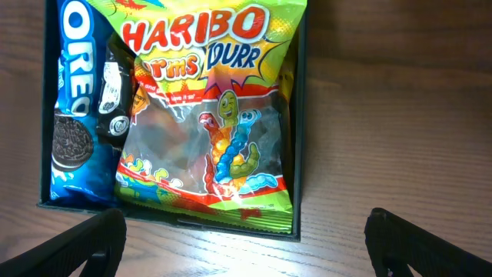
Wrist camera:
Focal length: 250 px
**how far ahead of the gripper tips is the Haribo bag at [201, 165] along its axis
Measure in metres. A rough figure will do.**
0.07

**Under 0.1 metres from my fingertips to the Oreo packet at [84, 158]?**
No.

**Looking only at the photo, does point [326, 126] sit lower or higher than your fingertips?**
Higher.

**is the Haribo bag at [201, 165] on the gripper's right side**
No.

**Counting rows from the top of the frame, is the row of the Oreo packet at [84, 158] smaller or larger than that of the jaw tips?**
Smaller.

